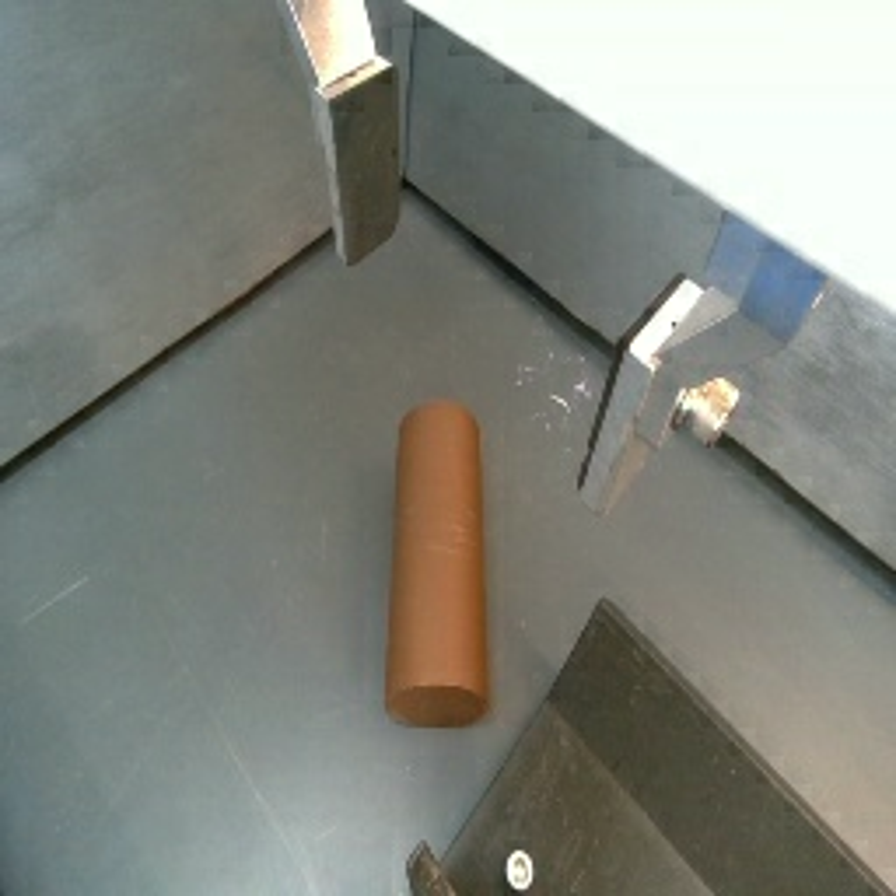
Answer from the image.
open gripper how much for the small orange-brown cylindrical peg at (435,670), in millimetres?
36 millimetres
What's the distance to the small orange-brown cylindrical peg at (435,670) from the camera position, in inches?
7.8 inches
